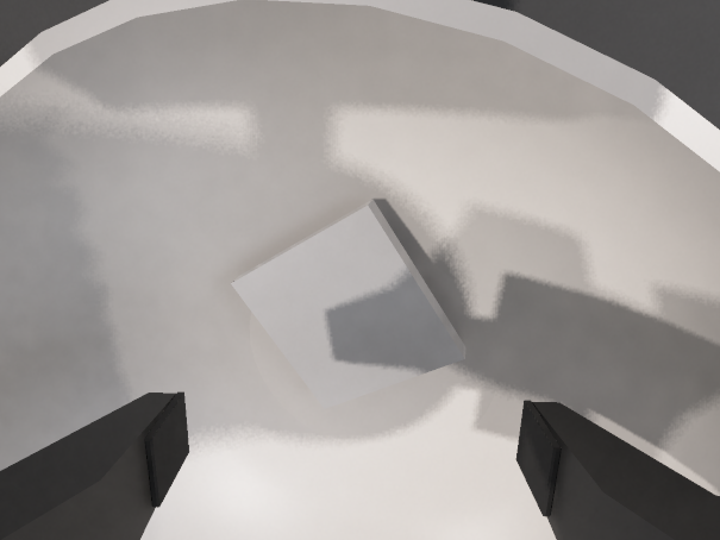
Compute the depth of the tile at (350, 309) in camera coordinates. (in millimetres) Reply in plain English.
=> 128 millimetres or so.
Relative to the camera, is pixel (473, 534) farther off than the bowl at (281, 143)? (Y/N)
=> Y.
In this picture, how far from the camera is pixel (455, 336) (millimetres)? Reply in plain English.
=> About 126 millimetres.
what's the real distance pixel (473, 534) to the tile at (350, 309)
(in millimetres) Reply in plain English.
=> ~83 millimetres
